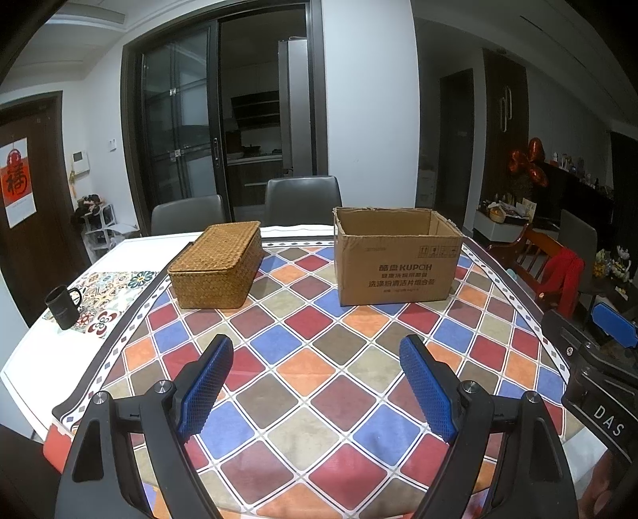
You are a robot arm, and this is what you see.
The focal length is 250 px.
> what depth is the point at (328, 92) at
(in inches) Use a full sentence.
From where the picture was taken, the point at (328, 92) is about 46.8 inches away.
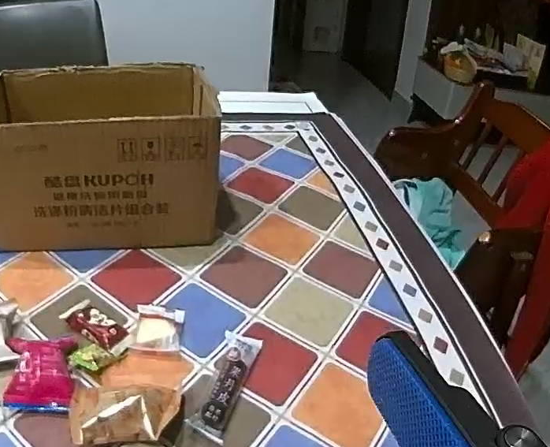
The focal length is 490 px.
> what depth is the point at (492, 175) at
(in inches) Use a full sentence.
From where the picture was taken, the point at (492, 175) is about 90.2 inches away.
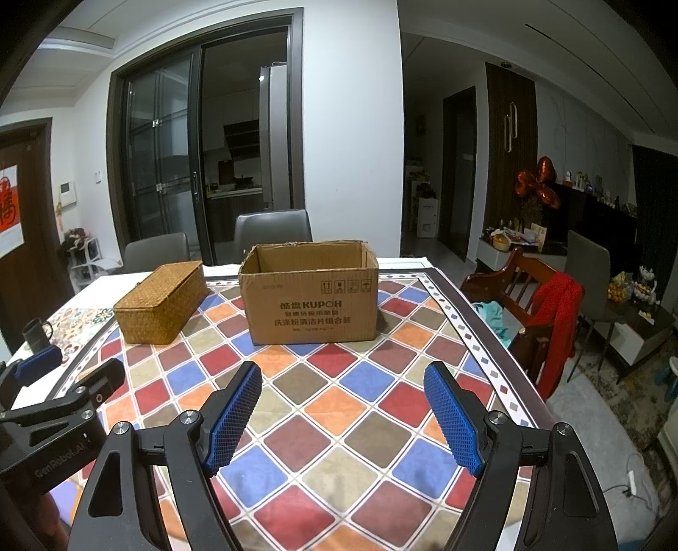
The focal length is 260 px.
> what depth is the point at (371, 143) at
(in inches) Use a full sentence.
From where the picture was taken, the point at (371, 143) is about 53.2 inches away.
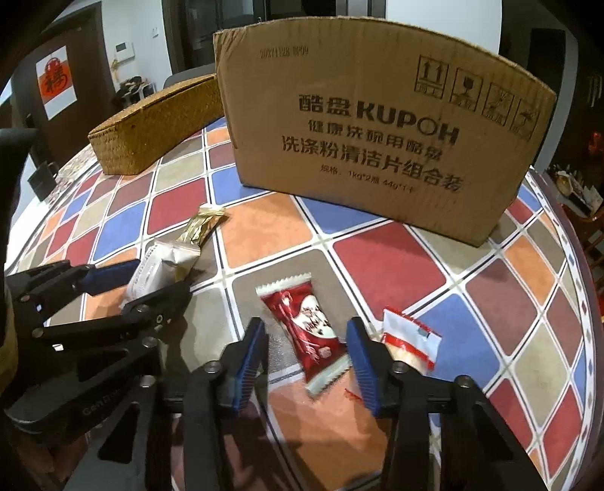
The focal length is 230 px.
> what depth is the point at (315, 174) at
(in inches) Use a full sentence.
From where the picture was taken, the point at (315, 174) is about 6.9 inches away.
